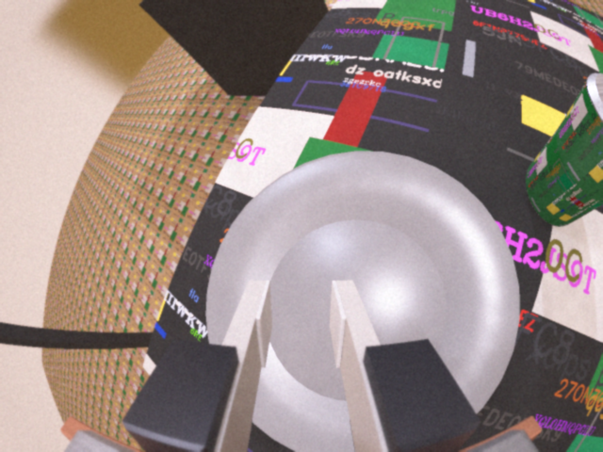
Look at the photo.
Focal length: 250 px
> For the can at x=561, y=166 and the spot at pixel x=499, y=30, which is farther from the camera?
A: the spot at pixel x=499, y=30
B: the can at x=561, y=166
A
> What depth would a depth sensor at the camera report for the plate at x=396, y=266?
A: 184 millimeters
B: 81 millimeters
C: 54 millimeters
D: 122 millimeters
A
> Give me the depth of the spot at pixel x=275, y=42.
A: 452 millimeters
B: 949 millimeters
B
